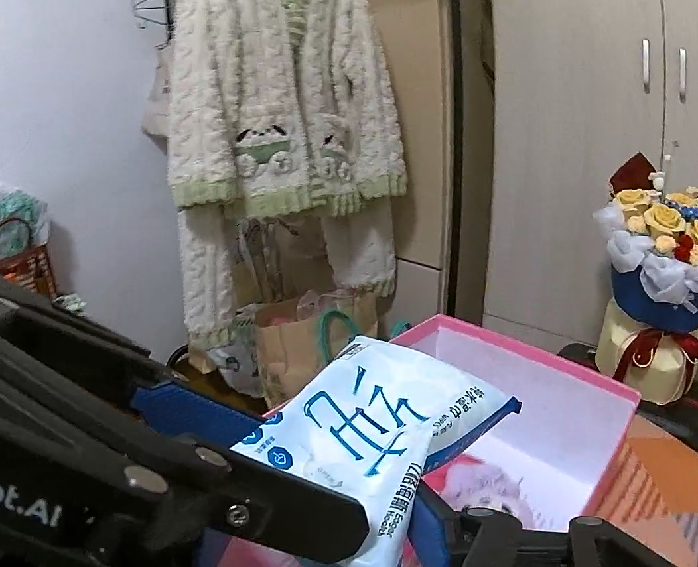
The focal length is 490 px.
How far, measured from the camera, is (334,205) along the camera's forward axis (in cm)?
114.6

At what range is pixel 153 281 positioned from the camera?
1.563 m

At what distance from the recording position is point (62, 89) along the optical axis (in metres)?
1.174

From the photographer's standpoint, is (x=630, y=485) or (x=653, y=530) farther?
(x=630, y=485)

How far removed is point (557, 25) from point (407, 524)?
3.305 feet

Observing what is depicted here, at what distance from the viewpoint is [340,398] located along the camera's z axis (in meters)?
0.154

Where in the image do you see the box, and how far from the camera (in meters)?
(608, 436), 0.359 meters

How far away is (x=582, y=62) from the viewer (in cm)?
82.4

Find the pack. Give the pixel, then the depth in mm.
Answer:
(375, 436), 140 mm

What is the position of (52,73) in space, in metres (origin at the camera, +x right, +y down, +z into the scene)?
(-0.811, -0.646, 1.133)

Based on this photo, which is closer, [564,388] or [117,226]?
[564,388]

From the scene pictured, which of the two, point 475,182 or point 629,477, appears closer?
point 629,477

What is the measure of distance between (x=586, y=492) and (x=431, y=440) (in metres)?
0.324

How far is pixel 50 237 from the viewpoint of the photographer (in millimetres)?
1270

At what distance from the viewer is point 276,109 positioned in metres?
0.976

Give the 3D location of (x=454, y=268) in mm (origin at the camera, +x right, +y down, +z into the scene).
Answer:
(195, -32, 903)

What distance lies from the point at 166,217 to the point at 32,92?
0.620m

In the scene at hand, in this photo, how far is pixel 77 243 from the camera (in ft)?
4.397

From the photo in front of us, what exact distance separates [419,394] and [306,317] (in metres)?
1.136
